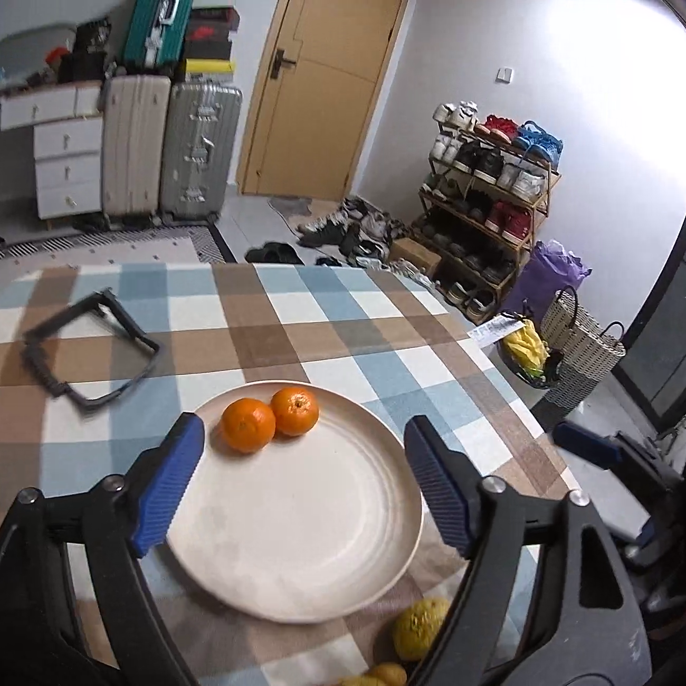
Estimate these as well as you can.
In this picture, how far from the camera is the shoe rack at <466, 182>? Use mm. 1425 mm
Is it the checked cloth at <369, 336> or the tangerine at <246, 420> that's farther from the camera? the checked cloth
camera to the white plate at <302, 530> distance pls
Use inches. 8.0 in
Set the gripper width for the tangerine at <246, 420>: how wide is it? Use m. 0.042 m
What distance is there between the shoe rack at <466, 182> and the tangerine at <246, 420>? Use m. 1.715 m
